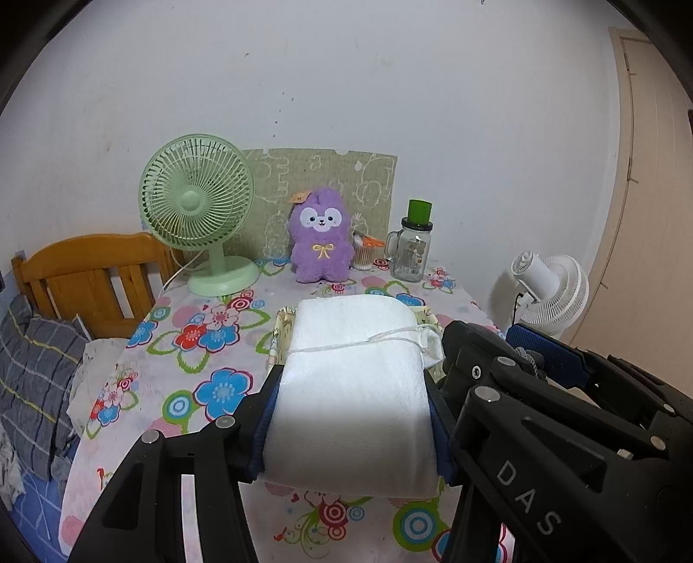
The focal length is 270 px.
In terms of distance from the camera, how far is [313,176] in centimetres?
58.0

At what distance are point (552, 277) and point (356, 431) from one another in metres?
0.83

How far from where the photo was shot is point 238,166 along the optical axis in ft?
1.20

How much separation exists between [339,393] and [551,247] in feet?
3.59

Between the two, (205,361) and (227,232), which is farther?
(227,232)

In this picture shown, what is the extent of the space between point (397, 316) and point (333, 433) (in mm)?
59

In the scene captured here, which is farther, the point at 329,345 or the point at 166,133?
the point at 166,133

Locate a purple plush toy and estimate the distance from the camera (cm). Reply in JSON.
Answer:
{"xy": [321, 238], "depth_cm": 54.4}

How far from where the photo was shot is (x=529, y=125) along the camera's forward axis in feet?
1.79

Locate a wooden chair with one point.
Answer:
(91, 277)

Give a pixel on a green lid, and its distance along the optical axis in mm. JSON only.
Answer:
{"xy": [419, 212], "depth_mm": 532}

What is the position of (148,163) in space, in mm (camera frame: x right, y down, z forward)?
(-329, -228, 299)

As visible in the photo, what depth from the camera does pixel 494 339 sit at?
10.3cm

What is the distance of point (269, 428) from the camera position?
0.08 metres

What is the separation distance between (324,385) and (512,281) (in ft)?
3.21

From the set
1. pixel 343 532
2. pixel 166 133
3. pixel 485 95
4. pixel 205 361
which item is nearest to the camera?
pixel 343 532

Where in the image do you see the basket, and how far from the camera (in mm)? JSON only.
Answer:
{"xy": [284, 321], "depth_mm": 303}

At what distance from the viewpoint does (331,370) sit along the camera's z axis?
99mm

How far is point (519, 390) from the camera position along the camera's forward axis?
64mm

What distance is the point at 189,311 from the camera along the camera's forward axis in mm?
443

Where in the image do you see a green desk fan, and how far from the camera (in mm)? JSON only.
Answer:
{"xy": [199, 217], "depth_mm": 374}

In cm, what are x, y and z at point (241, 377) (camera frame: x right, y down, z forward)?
(-14.7, 10.3, 33.3)
